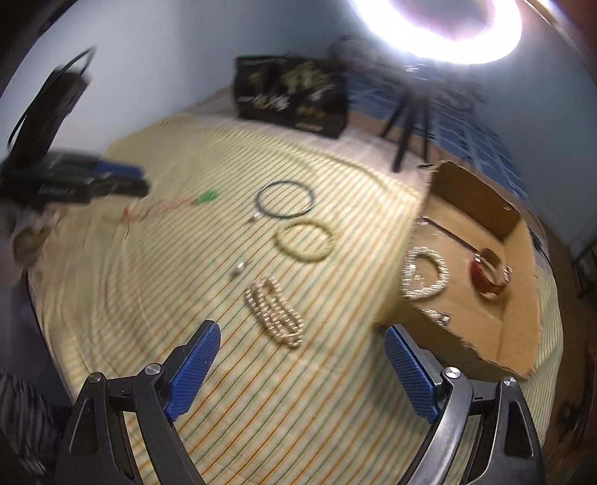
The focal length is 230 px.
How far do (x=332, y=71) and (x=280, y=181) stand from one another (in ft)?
0.755

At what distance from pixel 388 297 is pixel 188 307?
17.9 cm

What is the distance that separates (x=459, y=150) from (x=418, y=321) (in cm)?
64.5

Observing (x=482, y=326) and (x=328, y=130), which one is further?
(x=328, y=130)

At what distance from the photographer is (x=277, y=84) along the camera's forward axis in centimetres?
34.0

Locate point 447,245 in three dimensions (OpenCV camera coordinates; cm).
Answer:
(18.4, -1.8, 24.5)

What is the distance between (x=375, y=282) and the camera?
21.5cm

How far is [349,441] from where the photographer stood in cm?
13.4

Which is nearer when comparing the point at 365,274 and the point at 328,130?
the point at 365,274

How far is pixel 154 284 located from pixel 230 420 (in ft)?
0.491

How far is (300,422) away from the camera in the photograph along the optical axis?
0.471ft

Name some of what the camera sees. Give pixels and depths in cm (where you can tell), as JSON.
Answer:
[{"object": "red bangle", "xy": [485, 278]}, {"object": "heaped pearl strand", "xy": [274, 315]}, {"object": "sparkly bracelet", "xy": [425, 274]}, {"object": "small loose pearl drop", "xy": [240, 268], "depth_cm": 21.5}, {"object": "open cardboard box", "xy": [481, 209], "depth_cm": 26.7}, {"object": "thin black hoop necklace", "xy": [286, 199]}]

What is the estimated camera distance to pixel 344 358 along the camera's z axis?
175 millimetres

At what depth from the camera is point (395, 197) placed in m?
0.292

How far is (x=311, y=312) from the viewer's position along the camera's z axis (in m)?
0.196

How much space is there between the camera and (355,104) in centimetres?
55.5

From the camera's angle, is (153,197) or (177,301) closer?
(177,301)

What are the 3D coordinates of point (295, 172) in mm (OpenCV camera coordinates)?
(-7, -122, 307)
